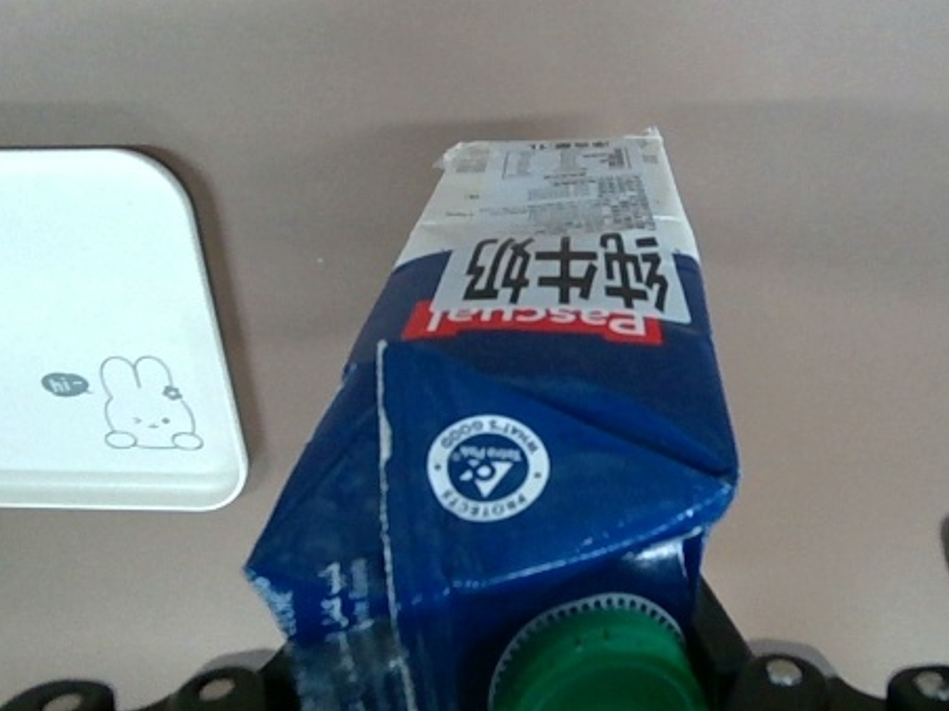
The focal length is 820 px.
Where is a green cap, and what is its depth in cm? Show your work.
Position in the image: (597, 695)
Opposite edges: (492, 699), (702, 699)
Apparent size = 702 - 492 = 210 px
Real size: about 2.8 cm
Distance = focal length * real size / apparent size = 820 * 2.8 / 210 = 10.9 cm
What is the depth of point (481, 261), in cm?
17.7
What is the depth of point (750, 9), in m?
0.363
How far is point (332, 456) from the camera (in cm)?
12.0
